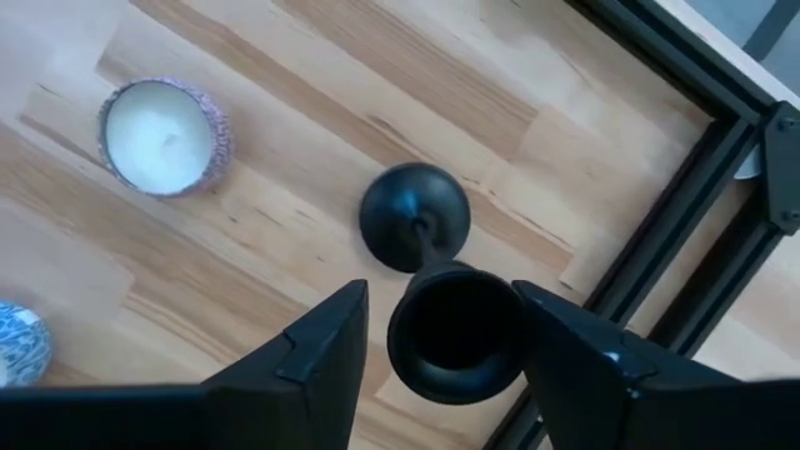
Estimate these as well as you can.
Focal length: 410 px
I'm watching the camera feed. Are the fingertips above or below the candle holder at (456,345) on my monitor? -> above
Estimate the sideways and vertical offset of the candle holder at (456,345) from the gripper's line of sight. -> 0.002m to the right, 0.008m down
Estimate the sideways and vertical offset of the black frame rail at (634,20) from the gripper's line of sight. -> 0.121m to the right, 0.085m up
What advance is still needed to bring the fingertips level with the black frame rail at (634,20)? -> 0.165m
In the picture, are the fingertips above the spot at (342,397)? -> yes
